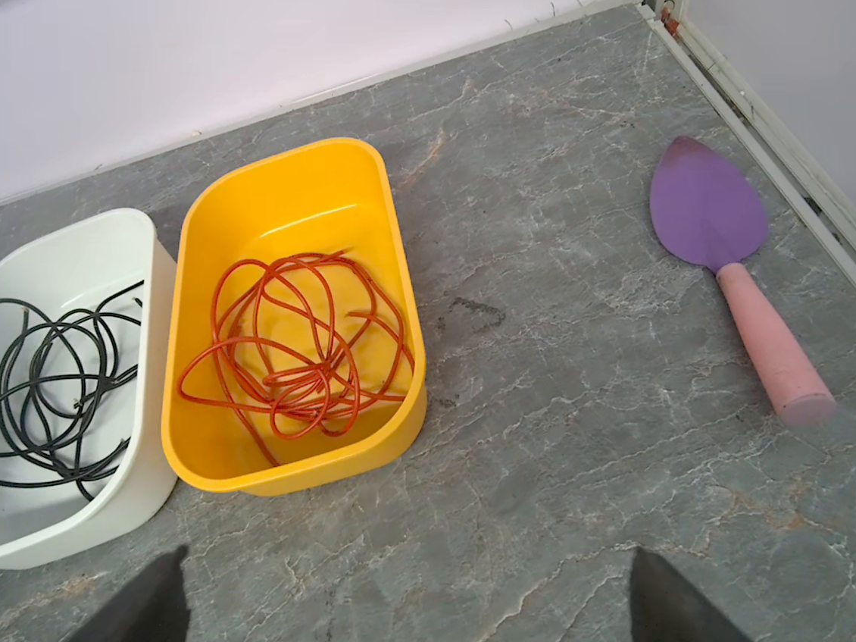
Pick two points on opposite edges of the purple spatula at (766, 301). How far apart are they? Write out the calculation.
Physical span ≈ 19.6 cm
Opposite edges: (665, 152), (835, 404)
Apparent span = sqrt((835 - 665)^2 + (404 - 152)^2) = 304 px
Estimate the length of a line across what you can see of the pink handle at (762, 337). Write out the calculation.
Physical span ≈ 10.0 cm
Opposite edges: (720, 269), (816, 423)
Apparent span = sqrt((816 - 720)^2 + (423 - 269)^2) = 181 px
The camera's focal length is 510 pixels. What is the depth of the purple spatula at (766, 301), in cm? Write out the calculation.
Distance from the camera = focal length * physical span / apparent span = 510 * 19.6 / 304 = 32.9 cm
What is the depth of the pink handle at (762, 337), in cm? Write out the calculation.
Distance from the camera = focal length * physical span / apparent span = 510 * 10.0 / 181 = 28.2 cm
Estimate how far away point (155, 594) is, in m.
0.083
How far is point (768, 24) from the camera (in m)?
0.424
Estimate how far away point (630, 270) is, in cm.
35.8
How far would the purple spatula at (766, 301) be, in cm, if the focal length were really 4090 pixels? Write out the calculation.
Distance from the camera = focal length * physical span / apparent span = 4090 * 19.6 / 304 = 263.7 cm
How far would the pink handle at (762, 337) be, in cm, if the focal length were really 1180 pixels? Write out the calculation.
Distance from the camera = focal length * physical span / apparent span = 1180 * 10.0 / 181 = 65.2 cm
